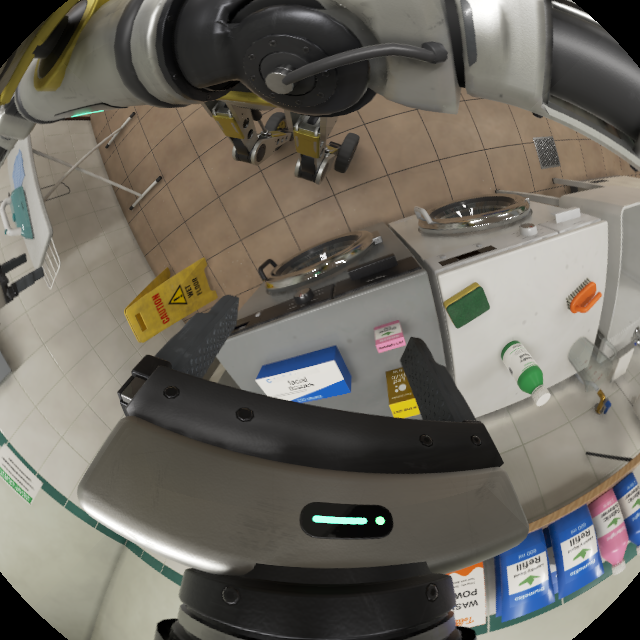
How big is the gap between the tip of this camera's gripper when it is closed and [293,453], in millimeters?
106

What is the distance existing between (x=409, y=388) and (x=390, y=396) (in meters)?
0.048

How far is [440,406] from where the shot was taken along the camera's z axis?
101 mm

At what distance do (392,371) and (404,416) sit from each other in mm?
122

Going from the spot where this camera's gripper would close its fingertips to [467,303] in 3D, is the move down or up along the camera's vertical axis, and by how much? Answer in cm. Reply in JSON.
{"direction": "up", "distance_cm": 4.2}

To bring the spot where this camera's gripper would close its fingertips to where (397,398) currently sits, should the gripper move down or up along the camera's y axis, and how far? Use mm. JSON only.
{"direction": "down", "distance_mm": 171}

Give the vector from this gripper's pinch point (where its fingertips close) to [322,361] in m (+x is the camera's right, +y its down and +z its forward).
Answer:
(0.003, 0.088, 0.400)

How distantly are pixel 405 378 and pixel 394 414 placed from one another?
0.300 ft

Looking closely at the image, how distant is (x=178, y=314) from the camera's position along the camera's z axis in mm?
1272

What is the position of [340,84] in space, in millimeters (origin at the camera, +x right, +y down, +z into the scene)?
(10, -116, 81)

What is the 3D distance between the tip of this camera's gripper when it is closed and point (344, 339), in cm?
43.1

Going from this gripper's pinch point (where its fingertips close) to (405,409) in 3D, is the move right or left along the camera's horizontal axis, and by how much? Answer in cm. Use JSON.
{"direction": "right", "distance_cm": 19.4}

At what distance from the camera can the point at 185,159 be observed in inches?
43.54

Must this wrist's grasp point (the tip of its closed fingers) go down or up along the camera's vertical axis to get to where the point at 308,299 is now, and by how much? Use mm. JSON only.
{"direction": "up", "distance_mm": 57}

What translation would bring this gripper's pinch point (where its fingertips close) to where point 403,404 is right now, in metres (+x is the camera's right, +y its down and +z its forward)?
(0.185, 0.183, 0.356)

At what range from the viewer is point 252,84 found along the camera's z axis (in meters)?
0.089

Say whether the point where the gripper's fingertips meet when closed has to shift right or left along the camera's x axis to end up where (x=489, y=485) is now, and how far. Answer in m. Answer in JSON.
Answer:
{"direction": "right", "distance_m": 0.044}

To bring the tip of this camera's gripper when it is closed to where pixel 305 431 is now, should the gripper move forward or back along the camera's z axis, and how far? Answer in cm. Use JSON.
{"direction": "back", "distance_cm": 9.7}

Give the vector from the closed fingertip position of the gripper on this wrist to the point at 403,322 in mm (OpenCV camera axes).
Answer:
(186, -1, 382)

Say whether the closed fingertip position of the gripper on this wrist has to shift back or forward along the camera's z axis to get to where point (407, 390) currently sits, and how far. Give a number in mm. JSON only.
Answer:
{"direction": "forward", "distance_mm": 372}
